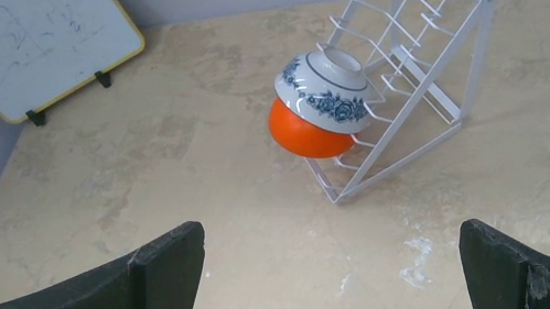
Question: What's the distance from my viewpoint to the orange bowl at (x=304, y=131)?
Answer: 477 mm.

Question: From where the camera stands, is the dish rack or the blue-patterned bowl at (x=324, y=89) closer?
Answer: The blue-patterned bowl.

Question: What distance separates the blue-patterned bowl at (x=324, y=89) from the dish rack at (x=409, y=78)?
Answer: 204 mm.

